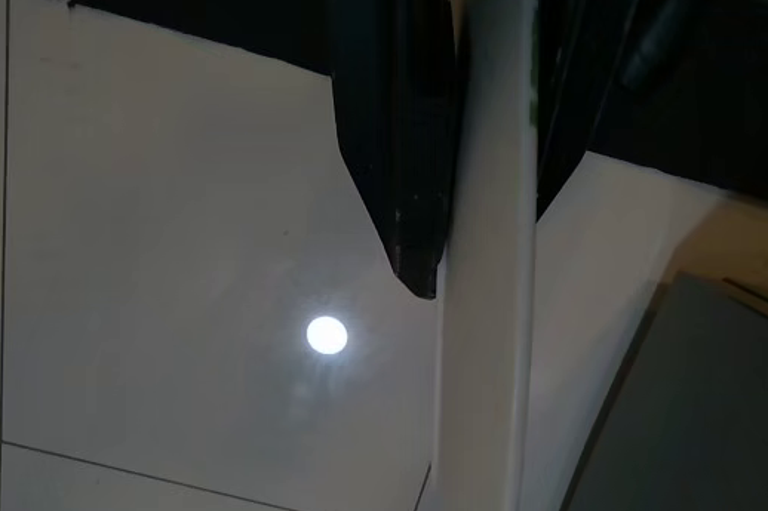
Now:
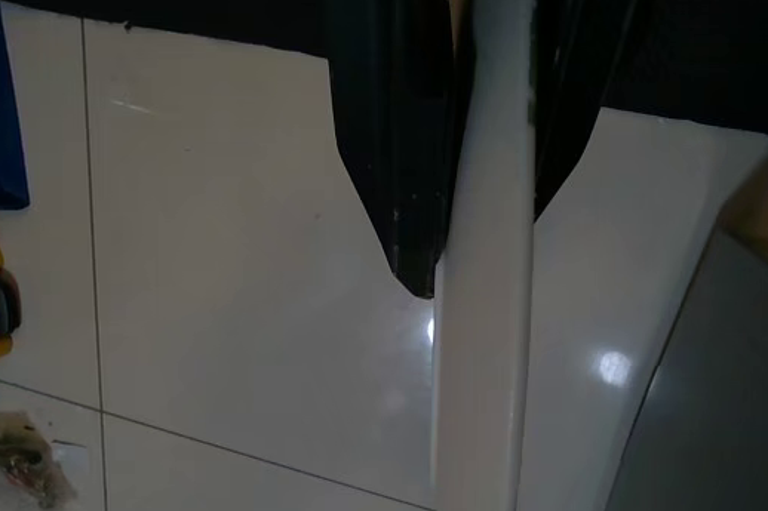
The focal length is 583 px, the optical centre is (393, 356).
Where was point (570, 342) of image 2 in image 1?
[533, 368]
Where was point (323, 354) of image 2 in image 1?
[281, 377]
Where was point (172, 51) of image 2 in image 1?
[128, 39]
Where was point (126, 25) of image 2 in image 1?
[69, 3]
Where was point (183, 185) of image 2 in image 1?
[128, 190]
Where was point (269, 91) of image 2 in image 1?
[242, 97]
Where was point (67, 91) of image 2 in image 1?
out of view
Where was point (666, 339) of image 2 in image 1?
[618, 365]
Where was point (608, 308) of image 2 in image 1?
[570, 336]
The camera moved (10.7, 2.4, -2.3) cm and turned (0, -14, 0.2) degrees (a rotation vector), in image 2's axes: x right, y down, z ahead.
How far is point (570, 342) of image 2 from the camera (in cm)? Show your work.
In image 1: (533, 368)
Lens distortion: small
Without the rotation = (533, 368) rotated by (0, 14, -0.2) degrees = (697, 368)
Parallax in x = 697 - 570 = 127 px
Pixels from centre = 697 - 393 = 304 px
Depth = (focal length * move right - pixels from centre * move ahead) / parallax = (583 * 10.7 - 304 * (-2.3)) / 127 = (6238.1 - (-699.2)) / 127 = 6937.3 / 127 = 54.6 cm
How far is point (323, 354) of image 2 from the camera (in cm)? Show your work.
In image 1: (281, 377)
Lens distortion: small
Without the rotation = (281, 377) rotated by (0, 14, -0.2) degrees = (425, 377)
Parallax in x = 425 - 323 = 102 px
Pixels from centre = 425 - 393 = 32 px
Depth = (focal length * move right - pixels from centre * move ahead) / parallax = (583 * 10.7 - 32 * (-2.3)) / 102 = (6238.1 - (-73.6)) / 102 = 6311.7 / 102 = 61.9 cm
